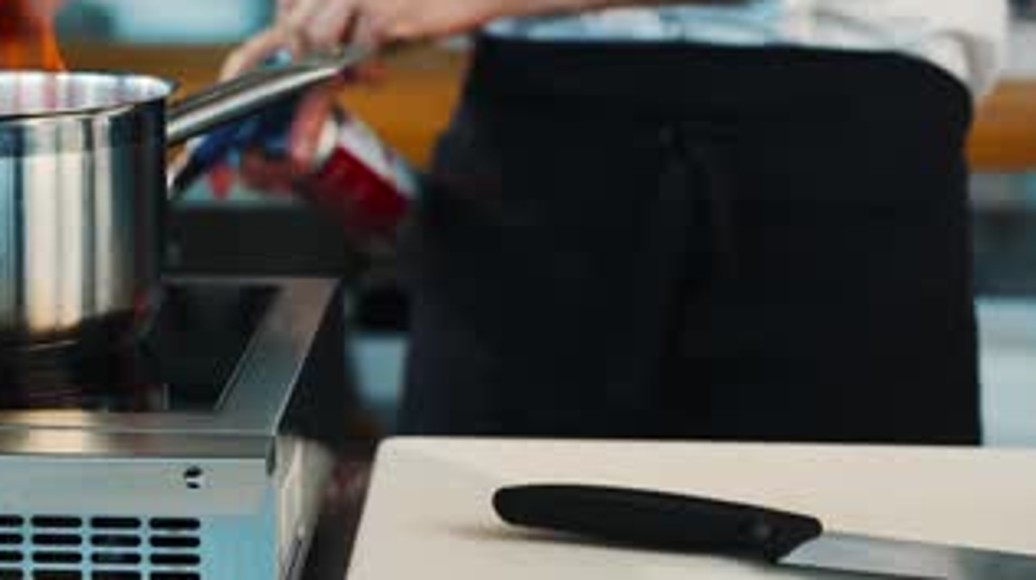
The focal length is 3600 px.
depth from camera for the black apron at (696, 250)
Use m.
approximately 2.148 m

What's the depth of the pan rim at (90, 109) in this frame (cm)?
approximately 157.3 cm

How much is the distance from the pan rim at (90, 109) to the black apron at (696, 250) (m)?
approximately 0.676 m

